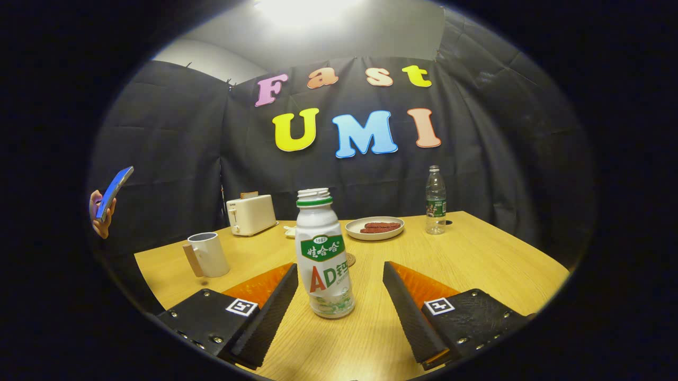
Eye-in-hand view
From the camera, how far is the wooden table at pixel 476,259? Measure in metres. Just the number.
0.267

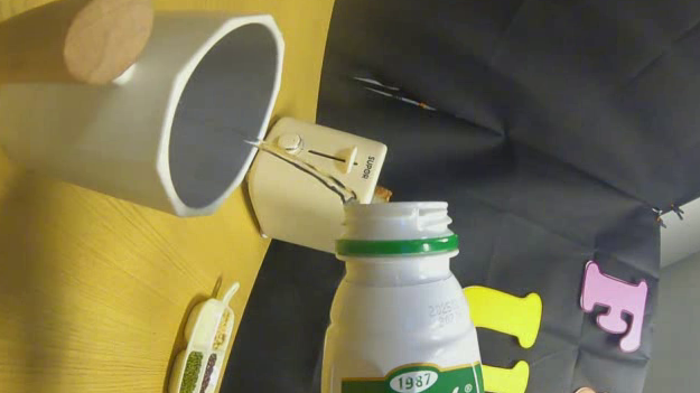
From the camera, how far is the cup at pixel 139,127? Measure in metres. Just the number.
0.113

